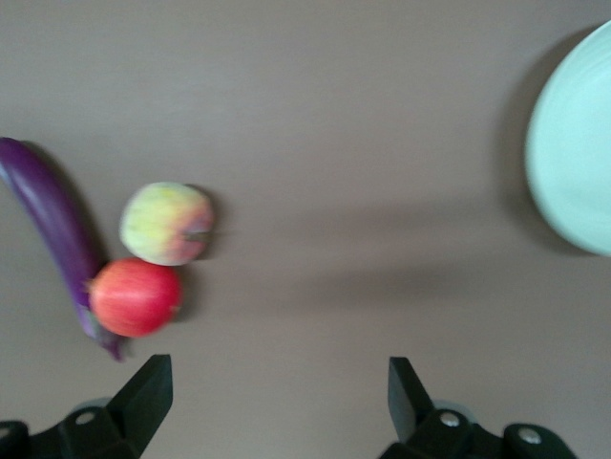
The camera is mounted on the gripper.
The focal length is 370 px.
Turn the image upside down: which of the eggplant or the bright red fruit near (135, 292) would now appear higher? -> The bright red fruit.
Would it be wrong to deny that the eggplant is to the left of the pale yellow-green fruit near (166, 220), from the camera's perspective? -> Yes.
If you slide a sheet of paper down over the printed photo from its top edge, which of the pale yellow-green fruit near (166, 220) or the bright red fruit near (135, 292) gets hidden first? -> The pale yellow-green fruit.
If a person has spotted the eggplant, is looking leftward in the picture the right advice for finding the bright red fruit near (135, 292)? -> No.
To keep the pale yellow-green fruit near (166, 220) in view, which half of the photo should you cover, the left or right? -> Right.
